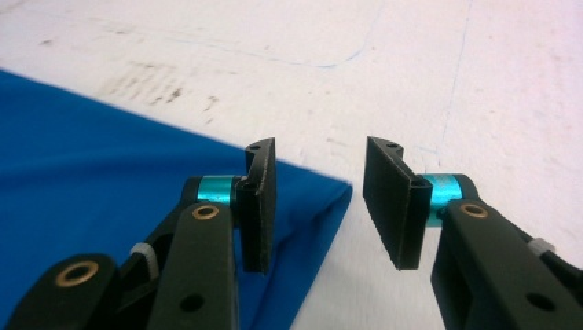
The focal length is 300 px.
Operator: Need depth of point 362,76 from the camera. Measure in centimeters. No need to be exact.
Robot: It's 22 cm away.
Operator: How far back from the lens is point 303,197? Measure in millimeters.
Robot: 159 mm or so.
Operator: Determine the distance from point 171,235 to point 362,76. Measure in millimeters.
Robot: Looks like 185 mm.
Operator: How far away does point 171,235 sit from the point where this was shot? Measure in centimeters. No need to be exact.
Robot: Somewhere near 7 cm.
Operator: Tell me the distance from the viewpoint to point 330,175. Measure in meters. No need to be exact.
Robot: Estimated at 0.17 m.
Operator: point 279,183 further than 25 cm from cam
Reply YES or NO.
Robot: NO
